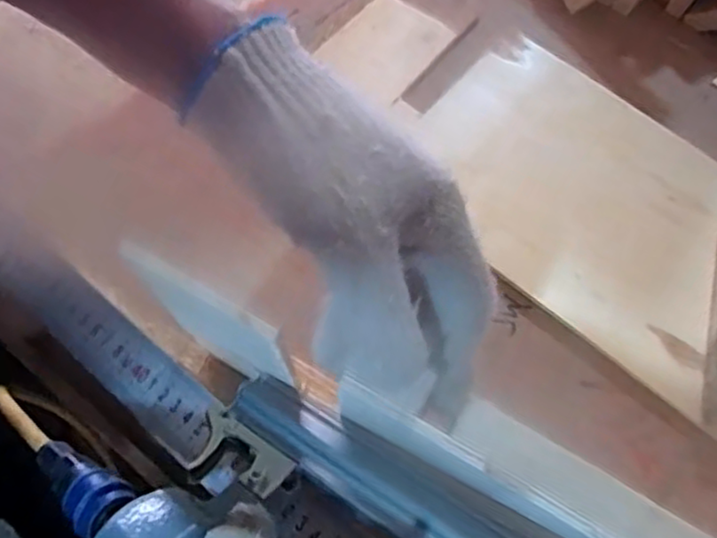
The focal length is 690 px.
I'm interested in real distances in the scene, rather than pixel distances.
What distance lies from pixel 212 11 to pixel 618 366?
0.37 meters

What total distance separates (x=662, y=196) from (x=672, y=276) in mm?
67

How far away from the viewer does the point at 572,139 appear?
1.822 ft

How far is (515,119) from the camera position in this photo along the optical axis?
0.56 meters

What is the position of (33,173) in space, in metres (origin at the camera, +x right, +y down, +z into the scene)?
(-0.266, -0.078, 0.568)

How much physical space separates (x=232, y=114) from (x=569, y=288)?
32.3 cm

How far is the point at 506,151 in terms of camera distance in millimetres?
553

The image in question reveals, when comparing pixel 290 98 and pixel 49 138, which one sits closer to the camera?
pixel 290 98

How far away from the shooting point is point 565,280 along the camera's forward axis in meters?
0.50

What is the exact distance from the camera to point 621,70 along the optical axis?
597 mm

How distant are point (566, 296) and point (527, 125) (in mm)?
152

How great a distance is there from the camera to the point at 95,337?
451 mm

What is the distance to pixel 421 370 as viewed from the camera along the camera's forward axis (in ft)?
0.86

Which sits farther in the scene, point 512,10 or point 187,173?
point 512,10

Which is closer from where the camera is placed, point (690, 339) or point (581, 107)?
point (690, 339)

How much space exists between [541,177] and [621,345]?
0.14 m

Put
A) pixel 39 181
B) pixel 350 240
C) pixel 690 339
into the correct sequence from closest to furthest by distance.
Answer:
pixel 350 240 < pixel 690 339 < pixel 39 181

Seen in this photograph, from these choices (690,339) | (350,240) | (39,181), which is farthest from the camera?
(39,181)

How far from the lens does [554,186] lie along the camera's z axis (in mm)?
538

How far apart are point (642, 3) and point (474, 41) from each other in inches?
6.71

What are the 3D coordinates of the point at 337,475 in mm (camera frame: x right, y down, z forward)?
(-9, 91, 306)

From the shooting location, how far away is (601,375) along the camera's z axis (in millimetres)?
495

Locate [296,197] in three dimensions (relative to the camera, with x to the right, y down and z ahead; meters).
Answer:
(-0.022, -0.025, 0.243)
